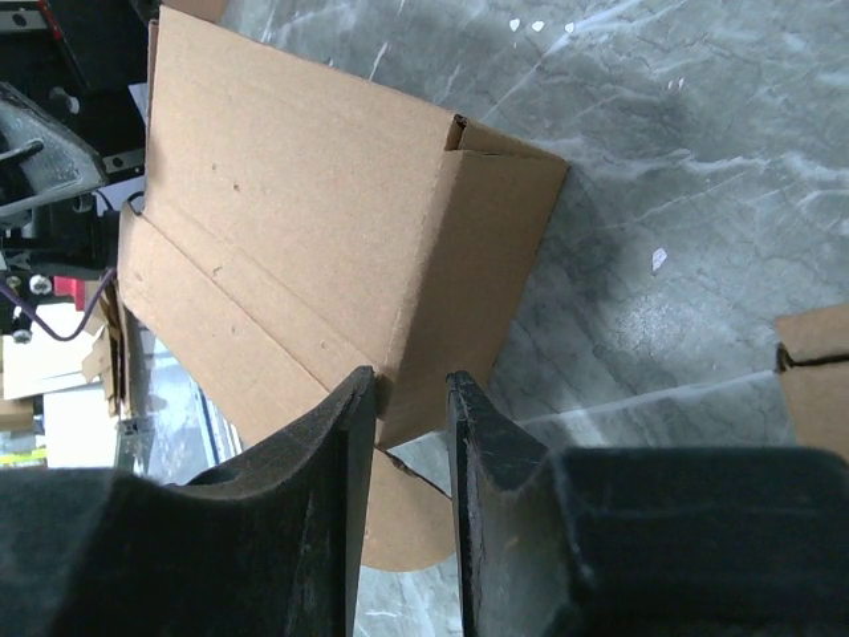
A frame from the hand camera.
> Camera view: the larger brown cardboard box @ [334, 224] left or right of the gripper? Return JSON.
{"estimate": "left"}
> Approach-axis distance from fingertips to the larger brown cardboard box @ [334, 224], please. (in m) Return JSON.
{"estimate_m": 0.033}
